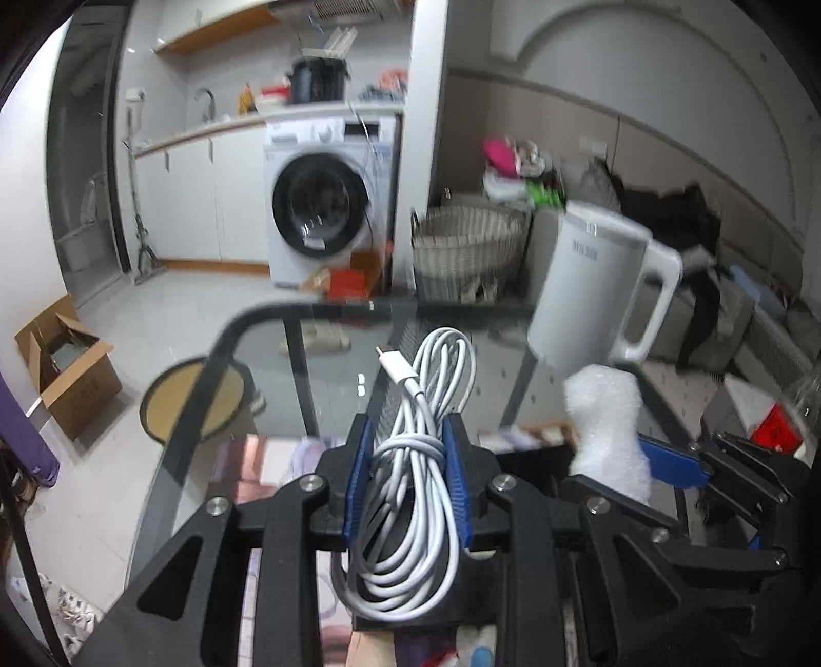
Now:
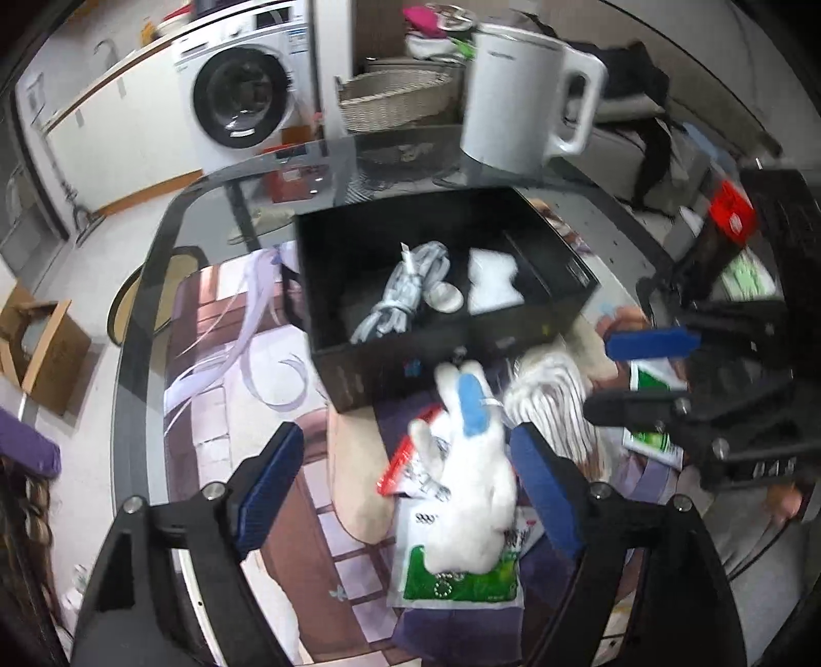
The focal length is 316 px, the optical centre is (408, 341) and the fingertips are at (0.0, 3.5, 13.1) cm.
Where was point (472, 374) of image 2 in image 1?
[486, 646]
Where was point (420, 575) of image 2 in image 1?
out of view
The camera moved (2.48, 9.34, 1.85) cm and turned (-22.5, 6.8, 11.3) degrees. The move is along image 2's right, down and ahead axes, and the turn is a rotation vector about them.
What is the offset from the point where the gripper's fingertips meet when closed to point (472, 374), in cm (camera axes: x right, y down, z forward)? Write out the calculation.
Same point in image 1: (486, 646)
Lens distortion: too large to triangulate
Estimated depth ≈ 16.5 cm
Right of the camera = (x − centre x) × depth / focal length = (472 − 408) × 16.5 / 316 = 3.3 cm
Down from the camera = (y − centre y) × depth / focal length = (374 − 341) × 16.5 / 316 = 1.7 cm
From the fingertips = (right, down, depth) − fingertips = (3.3, 1.7, 16.5) − (0.0, 3.5, 13.1) = (3.3, -1.8, 3.4) cm
If I closed now, would that point be between the fingertips? no
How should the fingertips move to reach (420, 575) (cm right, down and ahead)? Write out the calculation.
Same point in image 1: out of view, so can't triangulate
Estimated depth ≈ 13.8 cm
Right of the camera ≈ 0.7 cm
Down from the camera ≈ 12.8 cm
From the fingertips = (right, down, depth) − fingertips = (0.7, 12.8, 13.8) − (0.0, 3.5, 13.1) = (0.7, 9.3, 0.7) cm
If I closed now, would that point be between the fingertips? no
